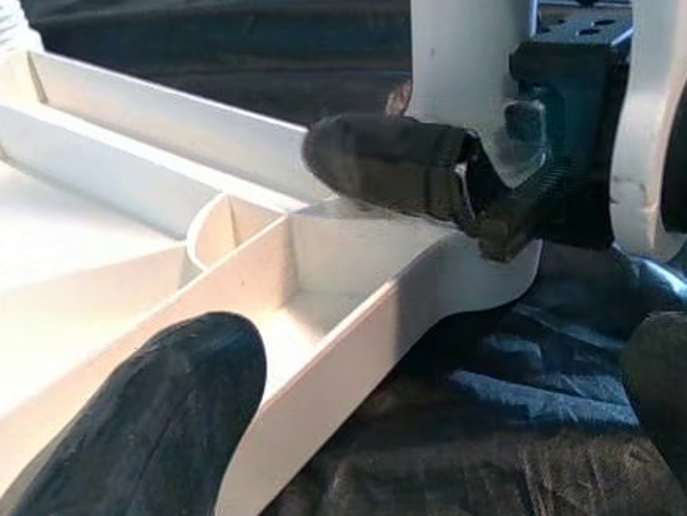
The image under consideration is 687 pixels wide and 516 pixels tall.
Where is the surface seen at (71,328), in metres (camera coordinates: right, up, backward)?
(-0.088, -0.023, -0.216)

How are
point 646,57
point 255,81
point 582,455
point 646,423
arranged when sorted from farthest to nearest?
1. point 255,81
2. point 582,455
3. point 646,57
4. point 646,423

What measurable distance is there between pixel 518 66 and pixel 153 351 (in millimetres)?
126

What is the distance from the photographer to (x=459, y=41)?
0.171 m

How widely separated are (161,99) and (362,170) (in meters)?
0.162

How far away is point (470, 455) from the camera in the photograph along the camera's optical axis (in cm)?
17.1

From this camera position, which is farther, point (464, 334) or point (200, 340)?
point (464, 334)

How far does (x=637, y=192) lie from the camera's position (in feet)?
0.456

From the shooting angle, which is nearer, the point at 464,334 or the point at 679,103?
the point at 679,103

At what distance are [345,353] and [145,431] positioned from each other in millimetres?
102

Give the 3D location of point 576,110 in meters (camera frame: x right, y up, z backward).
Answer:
(0.057, 0.036, -0.154)

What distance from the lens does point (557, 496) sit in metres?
0.158

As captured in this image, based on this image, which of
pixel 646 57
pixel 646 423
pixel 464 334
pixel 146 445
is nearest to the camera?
pixel 146 445

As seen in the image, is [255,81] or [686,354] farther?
[255,81]

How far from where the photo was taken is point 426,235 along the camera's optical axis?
0.194 metres

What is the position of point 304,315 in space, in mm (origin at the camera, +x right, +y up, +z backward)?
(-13, -19, -213)

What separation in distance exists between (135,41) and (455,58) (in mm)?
358

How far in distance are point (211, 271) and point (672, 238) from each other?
0.126m

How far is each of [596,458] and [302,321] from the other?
98mm

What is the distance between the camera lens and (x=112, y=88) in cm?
33.0

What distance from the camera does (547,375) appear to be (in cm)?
18.8

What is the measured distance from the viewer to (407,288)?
0.598 ft

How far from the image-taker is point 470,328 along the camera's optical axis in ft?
0.688
